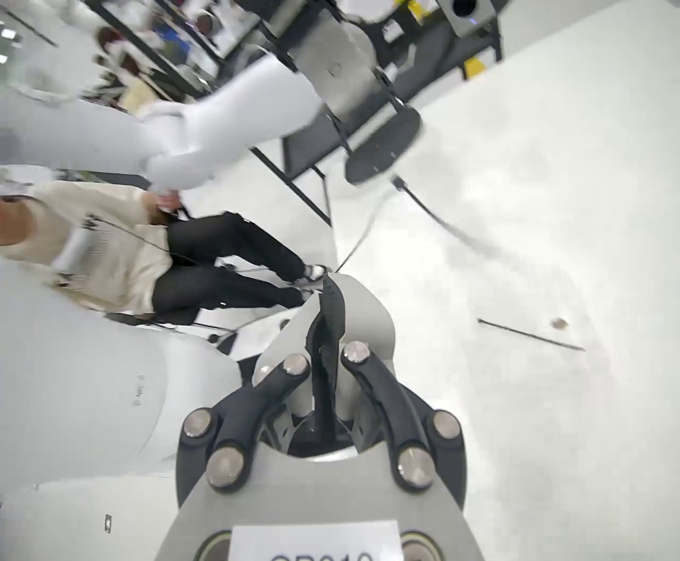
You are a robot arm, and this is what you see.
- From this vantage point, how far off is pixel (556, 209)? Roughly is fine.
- about 29 centimeters
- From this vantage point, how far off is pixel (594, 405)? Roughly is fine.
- about 22 centimeters
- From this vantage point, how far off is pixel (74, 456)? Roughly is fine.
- about 26 centimeters
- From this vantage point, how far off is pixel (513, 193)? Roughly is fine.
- about 32 centimeters
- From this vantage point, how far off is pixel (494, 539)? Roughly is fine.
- about 22 centimeters
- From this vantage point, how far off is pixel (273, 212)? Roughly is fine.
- about 143 centimeters
